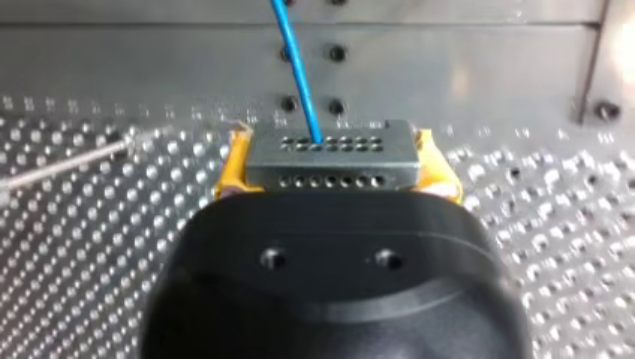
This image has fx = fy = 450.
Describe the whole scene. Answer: A black gripper with yellow fingertips is holding a grey block with rows of small holes, and a blue cable-like piece runs up from the block. Beneath is a metal surface covered in small holes or bumps, with a plain metal panel with dark holes behind it. A thin pale rod with a darker tip is visible on the left.
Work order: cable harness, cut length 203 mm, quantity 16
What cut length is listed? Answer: The listed cut length is 203 mm.
Of the surface at (190, 129) and the grey connector block located at (330, 150), which one is farther from the camera? Answer: the surface at (190, 129)
Please tell me the depth of the surface at (256, 305) as seen from the camera. Give it in centimetres. Answer: 7 cm
Please estimate how far the grey connector block located at (330, 150) lies from the surface at (110, 100). Give it in centimetres. Answer: 24 cm
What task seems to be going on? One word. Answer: Gripping
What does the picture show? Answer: A black gripper with yellow fingertips holds a grey block with small holes over a textured metal surface, with a thin blue cable-like piece at the block.
Determine whether the surface at (538, 97) is positioned at a distance of less than 10 cm from the camera. Answer: no
